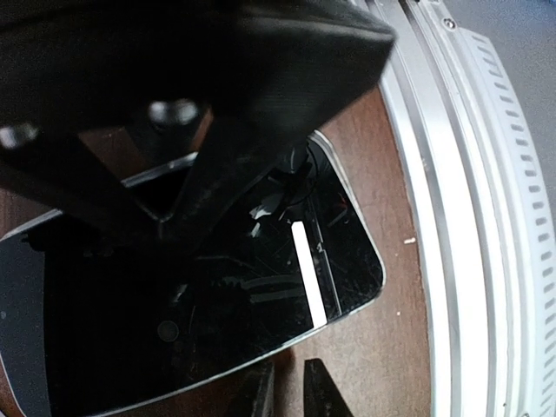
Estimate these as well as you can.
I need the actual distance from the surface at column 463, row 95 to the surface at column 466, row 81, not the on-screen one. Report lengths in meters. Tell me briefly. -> About 0.016 meters, straight-line.
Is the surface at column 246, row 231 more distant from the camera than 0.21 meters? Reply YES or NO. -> NO
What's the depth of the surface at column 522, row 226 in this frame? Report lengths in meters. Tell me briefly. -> Roughly 0.140 meters from the viewpoint.
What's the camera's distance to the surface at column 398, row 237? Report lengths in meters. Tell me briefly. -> 0.124 meters or so.
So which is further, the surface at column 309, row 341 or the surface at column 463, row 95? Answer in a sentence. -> It's the surface at column 463, row 95.
